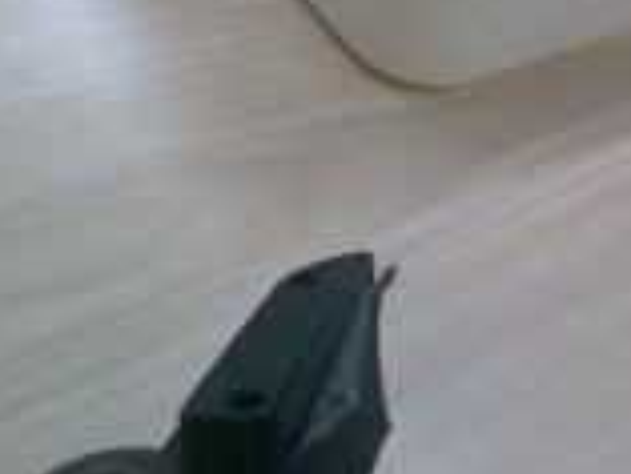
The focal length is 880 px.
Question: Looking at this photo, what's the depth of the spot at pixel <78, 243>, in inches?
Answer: 7.7 in.

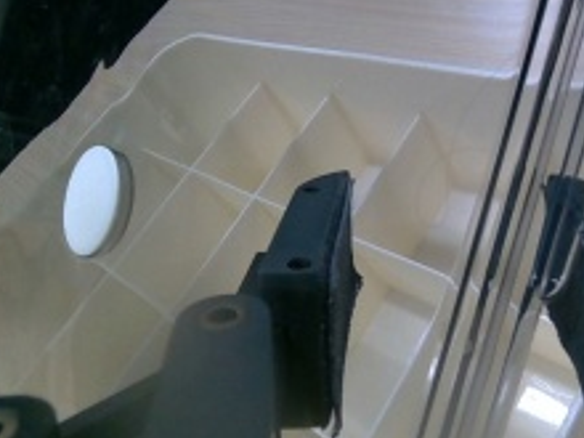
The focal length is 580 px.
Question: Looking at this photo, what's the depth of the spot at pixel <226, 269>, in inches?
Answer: 10.5 in.

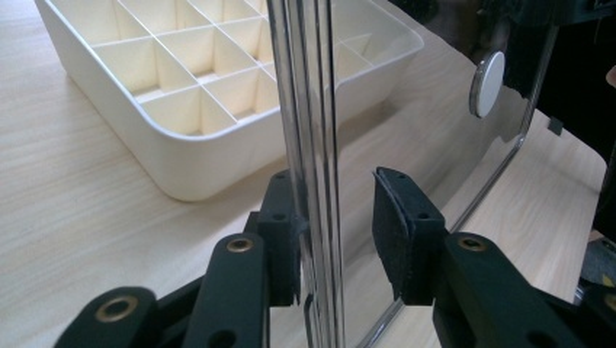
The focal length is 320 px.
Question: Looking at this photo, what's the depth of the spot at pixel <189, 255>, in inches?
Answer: 8.1 in.

